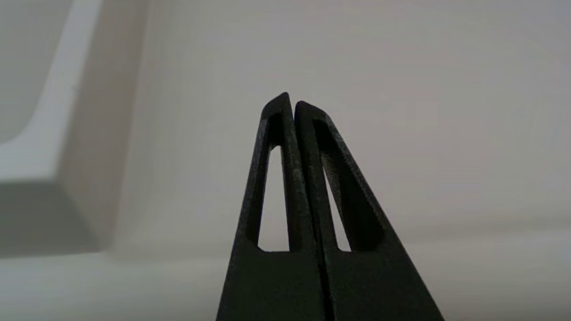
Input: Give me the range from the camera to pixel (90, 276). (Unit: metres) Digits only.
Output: 0.182
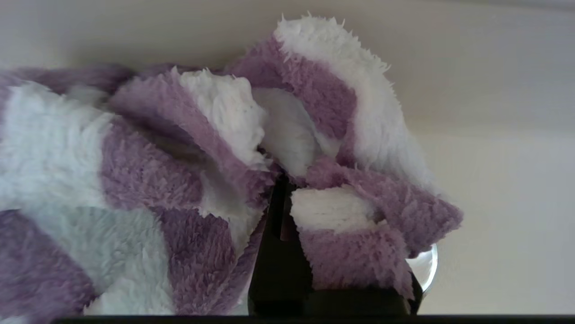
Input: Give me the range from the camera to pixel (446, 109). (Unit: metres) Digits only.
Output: 0.156
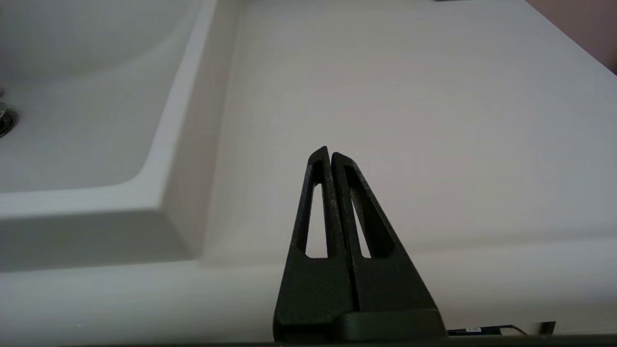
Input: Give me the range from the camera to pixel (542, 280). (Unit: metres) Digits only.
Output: 0.179
